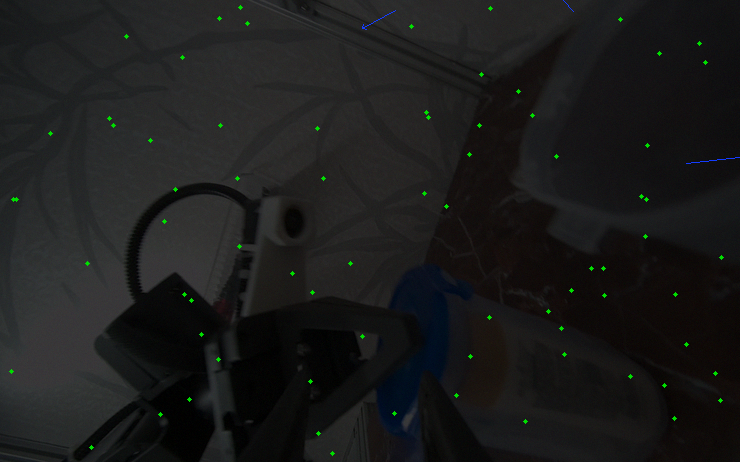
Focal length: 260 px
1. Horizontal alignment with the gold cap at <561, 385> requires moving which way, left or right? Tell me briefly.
Easy: right.
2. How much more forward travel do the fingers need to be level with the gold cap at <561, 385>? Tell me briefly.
0.024 metres or so.
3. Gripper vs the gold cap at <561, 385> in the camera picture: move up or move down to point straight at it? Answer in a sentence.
Nudge it down.
